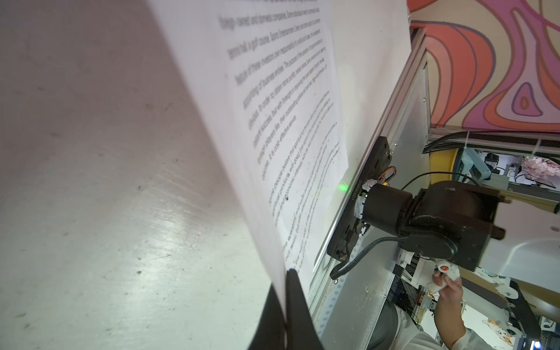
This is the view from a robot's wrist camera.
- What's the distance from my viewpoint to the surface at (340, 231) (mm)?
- around 285mm
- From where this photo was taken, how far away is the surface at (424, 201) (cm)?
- around 24.4cm
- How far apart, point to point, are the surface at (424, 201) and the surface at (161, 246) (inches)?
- around 11.1in
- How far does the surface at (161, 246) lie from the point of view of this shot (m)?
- around 0.126m
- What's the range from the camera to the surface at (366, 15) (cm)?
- around 21.9cm
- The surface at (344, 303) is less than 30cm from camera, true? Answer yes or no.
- no
